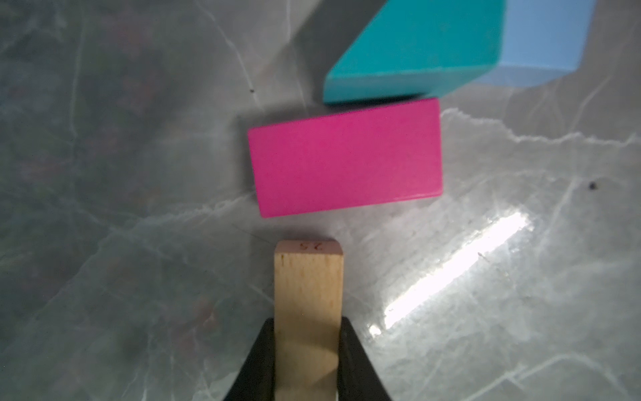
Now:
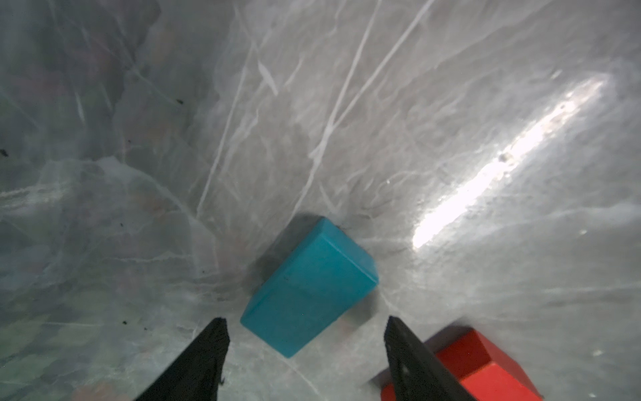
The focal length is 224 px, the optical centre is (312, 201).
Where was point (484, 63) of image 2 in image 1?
out of view
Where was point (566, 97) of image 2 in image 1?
out of view
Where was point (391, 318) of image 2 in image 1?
moved
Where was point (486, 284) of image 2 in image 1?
out of view
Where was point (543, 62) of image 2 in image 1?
out of view
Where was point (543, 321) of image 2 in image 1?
out of view
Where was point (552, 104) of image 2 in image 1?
out of view
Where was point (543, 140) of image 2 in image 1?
out of view
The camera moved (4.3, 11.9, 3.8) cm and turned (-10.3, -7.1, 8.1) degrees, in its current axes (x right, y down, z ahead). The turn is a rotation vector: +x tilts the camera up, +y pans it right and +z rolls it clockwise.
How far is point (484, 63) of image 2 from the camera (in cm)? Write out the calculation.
In image 1: out of view, so can't triangulate
Depth by eye ≈ 7.0 cm
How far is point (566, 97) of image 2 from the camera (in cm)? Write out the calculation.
In image 1: out of view, so can't triangulate
Depth by eye ≈ 7.0 cm
